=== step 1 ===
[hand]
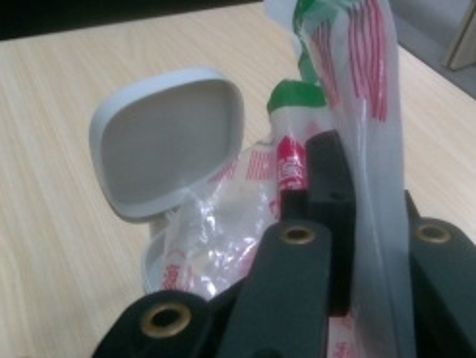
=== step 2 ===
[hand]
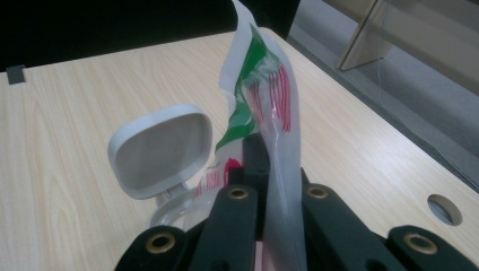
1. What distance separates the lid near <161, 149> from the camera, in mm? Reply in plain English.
Somewhere near 171 mm.
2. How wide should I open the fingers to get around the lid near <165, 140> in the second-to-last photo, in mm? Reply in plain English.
Close to 75 mm.
